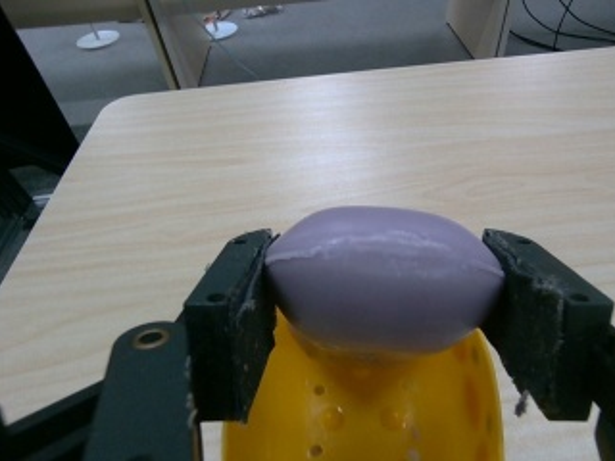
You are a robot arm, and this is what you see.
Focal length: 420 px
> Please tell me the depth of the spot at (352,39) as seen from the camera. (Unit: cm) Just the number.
184.1
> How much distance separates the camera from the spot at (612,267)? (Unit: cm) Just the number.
20.0
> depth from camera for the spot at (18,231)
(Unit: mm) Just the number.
1175
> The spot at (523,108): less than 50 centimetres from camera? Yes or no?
Yes
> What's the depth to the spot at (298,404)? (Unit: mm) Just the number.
138
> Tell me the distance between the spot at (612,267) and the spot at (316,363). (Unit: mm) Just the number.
167
